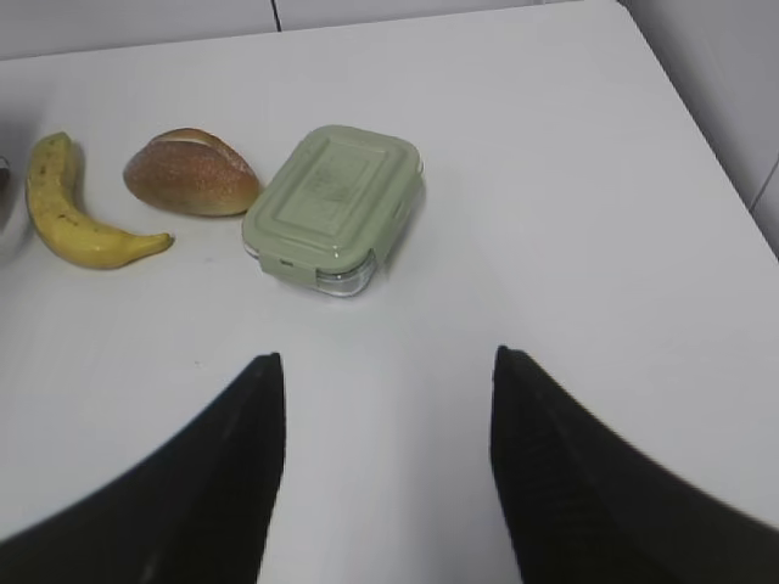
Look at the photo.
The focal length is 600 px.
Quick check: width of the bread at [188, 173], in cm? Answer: Approximately 7.1 cm.
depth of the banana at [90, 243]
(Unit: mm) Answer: Approximately 473 mm.
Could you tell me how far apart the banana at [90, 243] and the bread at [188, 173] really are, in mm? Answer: Approximately 93 mm.
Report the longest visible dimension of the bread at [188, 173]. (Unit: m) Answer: Approximately 0.104 m.
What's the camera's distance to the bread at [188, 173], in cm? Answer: Approximately 47.9 cm.
